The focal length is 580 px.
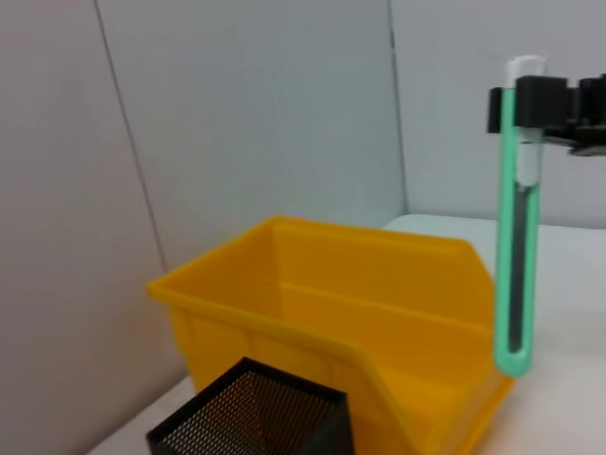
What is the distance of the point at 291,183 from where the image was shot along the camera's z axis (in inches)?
24.15

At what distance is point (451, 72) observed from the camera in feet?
2.313

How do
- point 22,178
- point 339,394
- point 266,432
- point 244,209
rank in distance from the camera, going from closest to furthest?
point 339,394
point 266,432
point 22,178
point 244,209

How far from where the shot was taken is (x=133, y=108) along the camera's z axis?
458mm

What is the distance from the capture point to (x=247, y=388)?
32.7cm

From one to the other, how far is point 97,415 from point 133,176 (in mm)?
192

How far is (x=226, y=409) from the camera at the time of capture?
317 millimetres

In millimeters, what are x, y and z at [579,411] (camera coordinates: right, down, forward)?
(195, 126, 402)

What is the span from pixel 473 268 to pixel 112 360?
11.41 inches

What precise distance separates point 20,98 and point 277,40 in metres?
0.268

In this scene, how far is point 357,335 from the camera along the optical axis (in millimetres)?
479

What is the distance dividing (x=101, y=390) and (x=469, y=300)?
0.292 metres

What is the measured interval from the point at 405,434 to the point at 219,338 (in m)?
0.144

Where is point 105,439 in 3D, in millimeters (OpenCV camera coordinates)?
(-153, 168, 467)

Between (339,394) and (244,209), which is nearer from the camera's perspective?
(339,394)

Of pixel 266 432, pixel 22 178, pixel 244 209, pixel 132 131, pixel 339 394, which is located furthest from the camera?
pixel 244 209

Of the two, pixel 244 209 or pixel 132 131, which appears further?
pixel 244 209

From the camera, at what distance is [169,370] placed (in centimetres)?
51.4

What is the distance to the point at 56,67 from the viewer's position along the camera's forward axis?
0.408m

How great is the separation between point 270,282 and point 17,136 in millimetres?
228

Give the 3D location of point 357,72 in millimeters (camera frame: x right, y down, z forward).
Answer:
(72, -186, 686)

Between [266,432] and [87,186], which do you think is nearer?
[266,432]

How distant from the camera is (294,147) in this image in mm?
613
